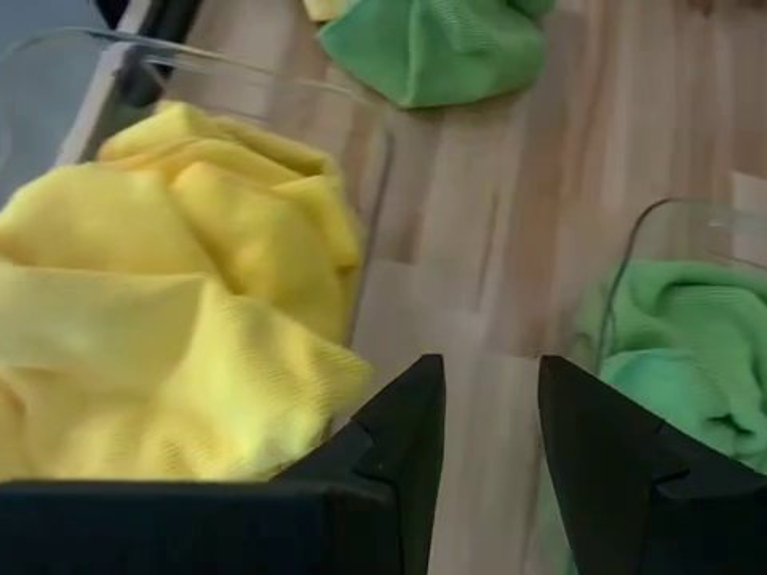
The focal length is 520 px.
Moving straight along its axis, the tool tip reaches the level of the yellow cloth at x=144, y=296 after 0.077 m.
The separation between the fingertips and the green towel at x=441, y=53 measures 0.280 m.
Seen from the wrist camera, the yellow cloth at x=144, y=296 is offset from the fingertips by 0.121 m left.
